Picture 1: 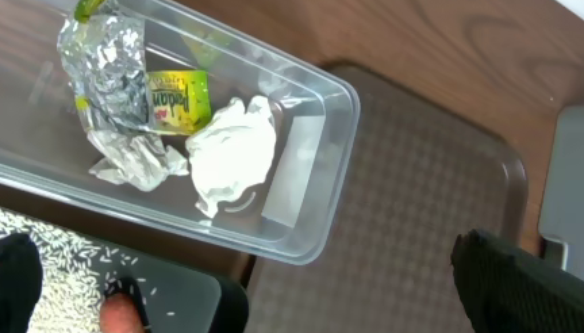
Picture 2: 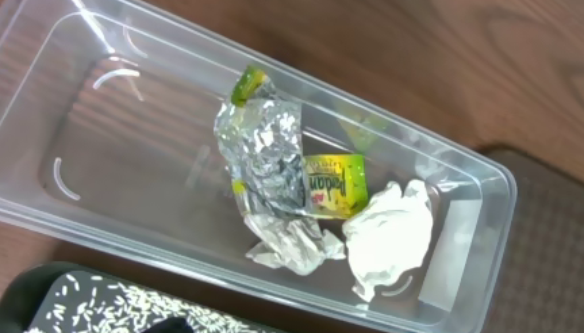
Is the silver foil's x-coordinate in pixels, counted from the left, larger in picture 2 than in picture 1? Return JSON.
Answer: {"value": "yes"}
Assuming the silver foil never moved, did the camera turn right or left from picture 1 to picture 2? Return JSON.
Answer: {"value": "left"}
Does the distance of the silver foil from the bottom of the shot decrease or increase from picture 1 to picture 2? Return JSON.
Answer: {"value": "decrease"}
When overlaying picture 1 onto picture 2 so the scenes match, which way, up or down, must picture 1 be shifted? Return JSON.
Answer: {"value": "down"}
